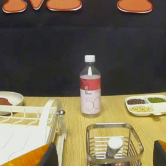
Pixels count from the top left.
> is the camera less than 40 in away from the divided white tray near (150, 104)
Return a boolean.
true
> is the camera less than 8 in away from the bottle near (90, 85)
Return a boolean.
false
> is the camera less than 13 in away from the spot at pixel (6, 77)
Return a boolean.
false
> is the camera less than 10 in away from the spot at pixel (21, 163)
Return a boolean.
true
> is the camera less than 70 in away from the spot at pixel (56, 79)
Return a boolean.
true
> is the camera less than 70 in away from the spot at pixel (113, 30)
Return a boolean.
true
